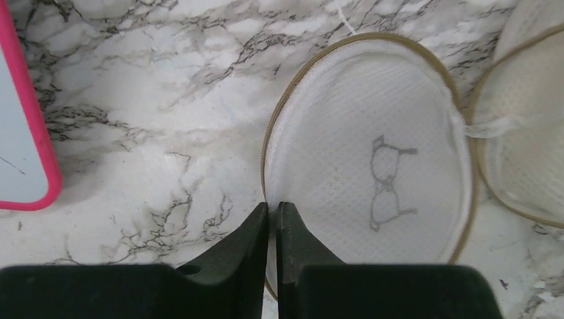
Q: What's the camera's distance to the point at <425, 230> in cm? Format: JSON
A: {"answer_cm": 19.5}
Q: Determine the distance from the point at <441, 240> to the point at <321, 144>. Use cm. Format: JSON
A: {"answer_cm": 10.8}
Q: Report the depth value at the point at <117, 149>. Use cm. Format: JSON
A: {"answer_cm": 21.9}
Q: How far is the point at <377, 133> from where the picture was taken in cm? Format: JSON
A: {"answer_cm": 17.7}
Q: What's the distance from my viewpoint to the point at <441, 240> in cm? Format: JSON
A: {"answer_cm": 20.0}
